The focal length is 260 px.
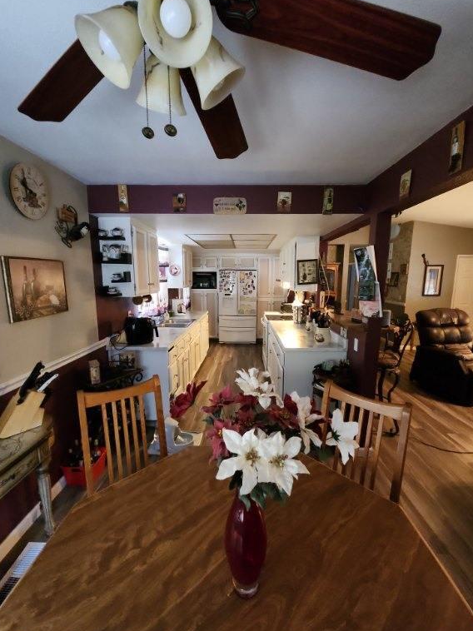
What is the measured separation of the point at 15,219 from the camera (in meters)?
1.61

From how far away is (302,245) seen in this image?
11.5ft

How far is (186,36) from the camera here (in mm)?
663

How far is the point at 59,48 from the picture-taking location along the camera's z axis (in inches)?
36.8

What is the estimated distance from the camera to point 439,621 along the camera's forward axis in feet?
2.06

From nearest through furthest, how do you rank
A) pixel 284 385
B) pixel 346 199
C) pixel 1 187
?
pixel 1 187 → pixel 346 199 → pixel 284 385

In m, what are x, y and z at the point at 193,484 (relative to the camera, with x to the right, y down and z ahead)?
(-0.18, 0.70, 1.06)

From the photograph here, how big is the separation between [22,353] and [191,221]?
73.9 inches

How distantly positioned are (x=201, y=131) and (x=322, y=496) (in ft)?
6.08

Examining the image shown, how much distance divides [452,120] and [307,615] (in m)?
2.14

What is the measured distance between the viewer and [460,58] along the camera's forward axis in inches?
38.8

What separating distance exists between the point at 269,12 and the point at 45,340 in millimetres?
2075

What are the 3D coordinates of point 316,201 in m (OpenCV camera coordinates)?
(0.71, -1.01, 2.31)

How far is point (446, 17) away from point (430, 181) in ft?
2.94

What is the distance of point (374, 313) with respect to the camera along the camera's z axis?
7.05 feet

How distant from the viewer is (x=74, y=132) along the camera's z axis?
149 cm

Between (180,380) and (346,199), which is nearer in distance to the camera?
(346,199)

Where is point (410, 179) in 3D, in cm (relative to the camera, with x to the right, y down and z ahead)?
(113, -88, 171)

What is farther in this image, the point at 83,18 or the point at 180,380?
the point at 180,380

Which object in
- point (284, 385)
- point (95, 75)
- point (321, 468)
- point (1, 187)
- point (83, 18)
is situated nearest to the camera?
point (83, 18)

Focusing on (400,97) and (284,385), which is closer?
(400,97)

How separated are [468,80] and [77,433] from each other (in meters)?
3.23

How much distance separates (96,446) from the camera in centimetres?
203
